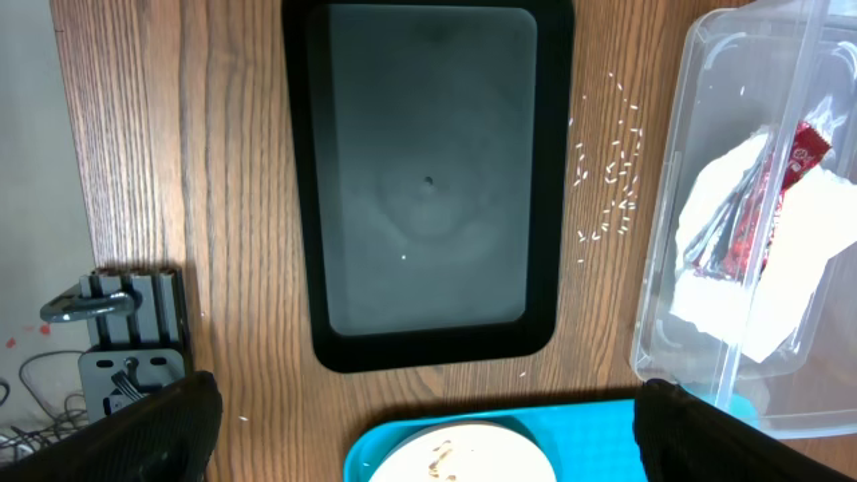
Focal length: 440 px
What is the projected distance from the fingertips to the black tray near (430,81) along the approach direction?
To be level with the black tray, the gripper must still advance 0.264m.
Would you say the end effector should go up or down, in its camera view, to point directly at the black tray?
In my own camera frame, to point at the black tray I have to go up.
